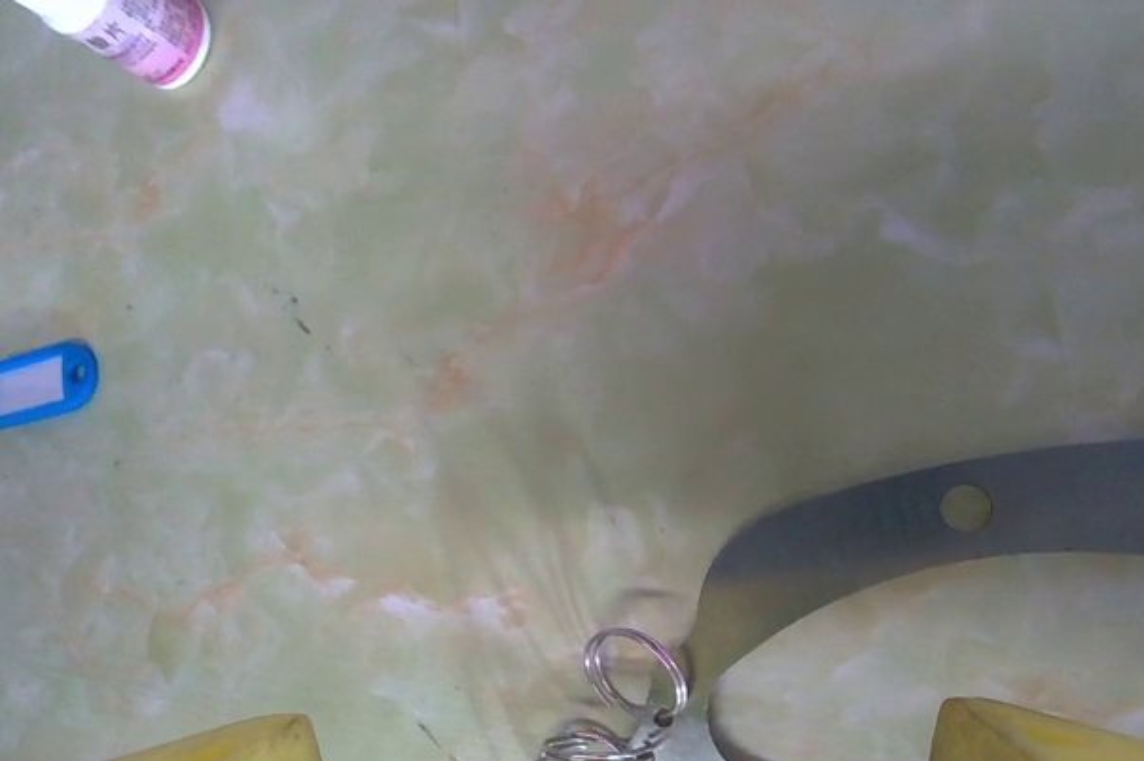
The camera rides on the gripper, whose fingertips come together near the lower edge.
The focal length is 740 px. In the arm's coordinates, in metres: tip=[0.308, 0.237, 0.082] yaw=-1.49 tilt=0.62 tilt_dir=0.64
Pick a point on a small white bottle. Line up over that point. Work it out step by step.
Small white bottle: at (158, 38)
Where the gripper would land: (738, 647)
Error right in the image ≈ -0.149 m
Error up in the image ≈ 0.163 m
Image right, in the arm's axes = (cos(yaw), sin(yaw)) = (cos(-1.49), sin(-1.49)) = (0.081, -0.997)
Image up, in the arm's axes = (-sin(yaw), cos(yaw)) = (0.997, 0.081)
Move = error right × image right + error up × image up = -0.149 × (0.081, -0.997) + 0.163 × (0.997, 0.081) = (0.150, 0.162) m
Target = tip + move = (0.308, 0.237) + (0.150, 0.162) = (0.458, 0.399) m
Length of the move = √(0.150² + 0.162²) = 0.221 m
Lined up before moving (within 0.02 m)? 0.221 ≥ 0.02, so no
